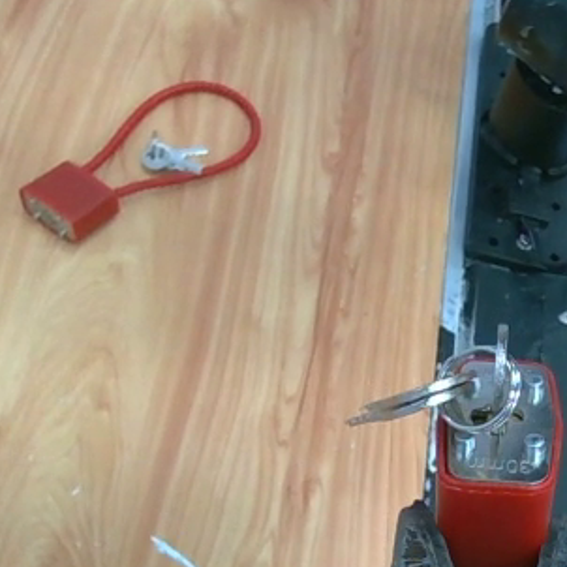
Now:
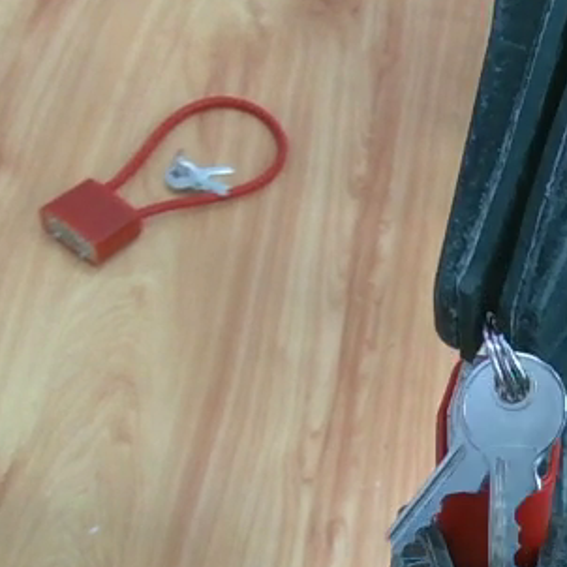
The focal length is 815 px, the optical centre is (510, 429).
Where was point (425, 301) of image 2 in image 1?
[399, 270]
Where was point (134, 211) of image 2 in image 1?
[111, 191]
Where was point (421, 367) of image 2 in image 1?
[395, 333]
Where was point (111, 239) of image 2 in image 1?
[89, 217]
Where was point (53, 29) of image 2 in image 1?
[32, 24]
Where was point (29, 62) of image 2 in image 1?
[9, 56]
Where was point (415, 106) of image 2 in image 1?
[388, 84]
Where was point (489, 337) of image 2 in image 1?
moved
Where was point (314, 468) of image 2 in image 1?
[290, 430]
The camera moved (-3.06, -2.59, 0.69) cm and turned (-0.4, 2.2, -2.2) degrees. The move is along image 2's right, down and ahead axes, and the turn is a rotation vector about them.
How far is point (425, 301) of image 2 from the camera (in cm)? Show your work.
Same point in image 1: (399, 270)
Lens distortion: small
With the camera's turn undone = (399, 270) rotated by (0.4, -2.2, 2.2) degrees = (373, 258)
Disparity in x = 373 - 425 = -52 px
Pixels from centre = 373 - 510 = -137 px
Depth = (focal length * move right - pixels from centre * move ahead) / disparity = (815 * (-3.06) - (-137) * 0.69) / (-52) = (-2493.9 - (-94.53)) / (-52) = -2399.37 / (-52) = 46.1 cm
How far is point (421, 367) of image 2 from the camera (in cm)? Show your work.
Same point in image 1: (395, 333)
Lens distortion: small
With the camera's turn undone = (395, 333) rotated by (0.4, -2.2, 2.2) degrees = (367, 322)
Disparity in x = 367 - 421 = -54 px
Pixels from centre = 367 - 510 = -143 px
Depth = (focal length * move right - pixels from centre * move ahead) / disparity = (815 * (-3.06) - (-143) * 0.69) / (-54) = (-2493.9 - (-98.67)) / (-54) = -2395.23 / (-54) = 44.4 cm
